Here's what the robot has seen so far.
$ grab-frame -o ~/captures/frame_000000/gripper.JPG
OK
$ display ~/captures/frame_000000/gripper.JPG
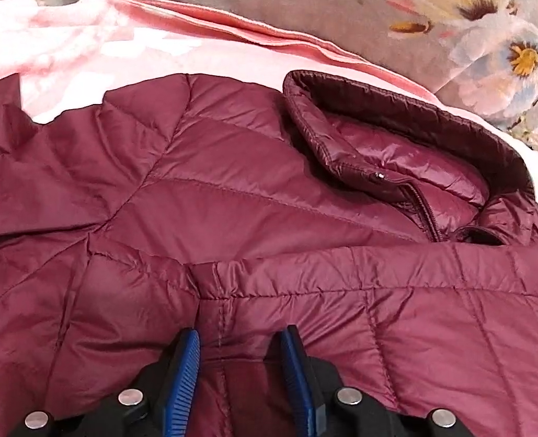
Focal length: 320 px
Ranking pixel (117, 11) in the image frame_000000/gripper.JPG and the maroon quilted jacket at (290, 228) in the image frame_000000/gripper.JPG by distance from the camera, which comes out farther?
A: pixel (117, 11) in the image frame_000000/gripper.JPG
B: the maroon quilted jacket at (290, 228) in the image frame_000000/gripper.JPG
A
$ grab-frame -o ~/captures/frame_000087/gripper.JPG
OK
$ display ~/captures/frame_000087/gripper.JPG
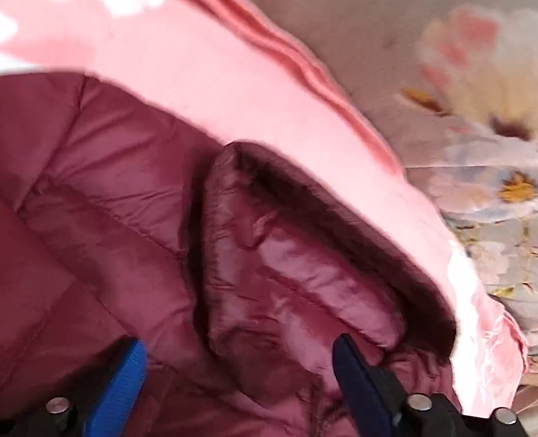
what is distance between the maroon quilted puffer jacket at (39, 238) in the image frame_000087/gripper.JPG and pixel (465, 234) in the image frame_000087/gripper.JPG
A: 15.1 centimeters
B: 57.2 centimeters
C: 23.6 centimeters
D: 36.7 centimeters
B
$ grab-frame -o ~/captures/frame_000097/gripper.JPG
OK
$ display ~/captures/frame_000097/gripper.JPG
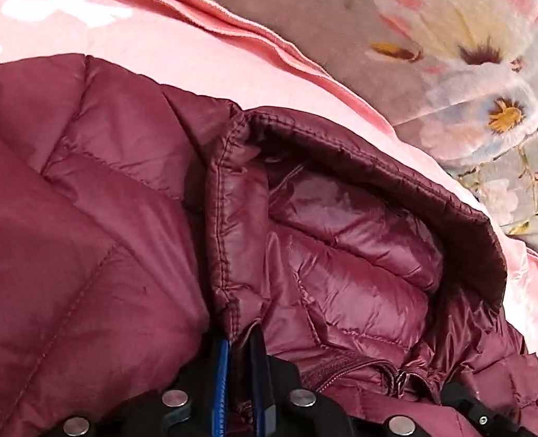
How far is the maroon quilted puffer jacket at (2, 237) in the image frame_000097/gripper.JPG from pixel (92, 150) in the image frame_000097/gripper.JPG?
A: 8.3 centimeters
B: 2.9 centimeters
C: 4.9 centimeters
C
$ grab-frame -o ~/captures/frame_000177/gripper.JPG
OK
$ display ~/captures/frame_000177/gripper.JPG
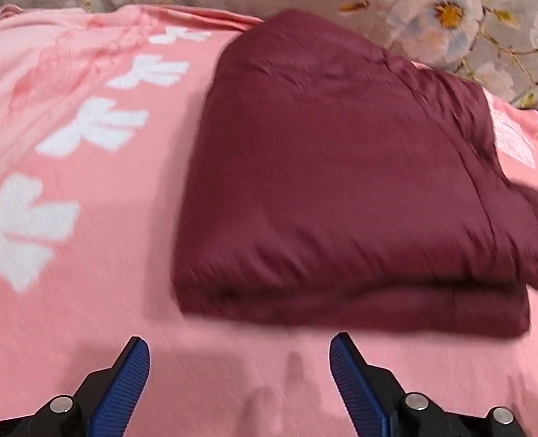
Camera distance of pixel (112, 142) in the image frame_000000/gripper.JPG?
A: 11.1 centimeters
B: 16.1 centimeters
B
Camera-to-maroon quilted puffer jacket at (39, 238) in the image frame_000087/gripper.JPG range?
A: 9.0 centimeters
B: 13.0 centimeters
A
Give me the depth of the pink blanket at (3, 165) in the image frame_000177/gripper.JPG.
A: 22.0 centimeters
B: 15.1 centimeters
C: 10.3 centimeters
A
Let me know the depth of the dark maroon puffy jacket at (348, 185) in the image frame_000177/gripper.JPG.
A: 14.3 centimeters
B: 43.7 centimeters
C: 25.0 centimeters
A
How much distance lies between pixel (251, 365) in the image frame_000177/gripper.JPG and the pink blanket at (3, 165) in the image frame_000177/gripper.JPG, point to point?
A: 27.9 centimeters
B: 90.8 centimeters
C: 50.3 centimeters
A
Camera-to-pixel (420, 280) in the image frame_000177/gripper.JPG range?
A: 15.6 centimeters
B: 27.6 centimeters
A
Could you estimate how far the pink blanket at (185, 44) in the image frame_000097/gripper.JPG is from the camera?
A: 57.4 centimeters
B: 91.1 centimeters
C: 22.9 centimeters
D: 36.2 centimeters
C
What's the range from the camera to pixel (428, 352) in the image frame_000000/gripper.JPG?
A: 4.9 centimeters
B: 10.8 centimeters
B
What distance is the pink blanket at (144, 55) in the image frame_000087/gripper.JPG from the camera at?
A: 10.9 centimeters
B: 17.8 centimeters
B
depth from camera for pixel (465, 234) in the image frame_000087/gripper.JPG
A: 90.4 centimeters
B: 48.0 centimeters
B
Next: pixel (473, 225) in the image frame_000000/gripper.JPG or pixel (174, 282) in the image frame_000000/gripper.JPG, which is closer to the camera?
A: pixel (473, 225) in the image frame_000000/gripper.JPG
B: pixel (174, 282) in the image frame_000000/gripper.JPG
B
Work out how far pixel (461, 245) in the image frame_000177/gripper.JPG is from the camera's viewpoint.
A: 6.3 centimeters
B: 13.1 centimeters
B
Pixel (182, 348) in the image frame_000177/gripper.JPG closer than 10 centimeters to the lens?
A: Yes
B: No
B
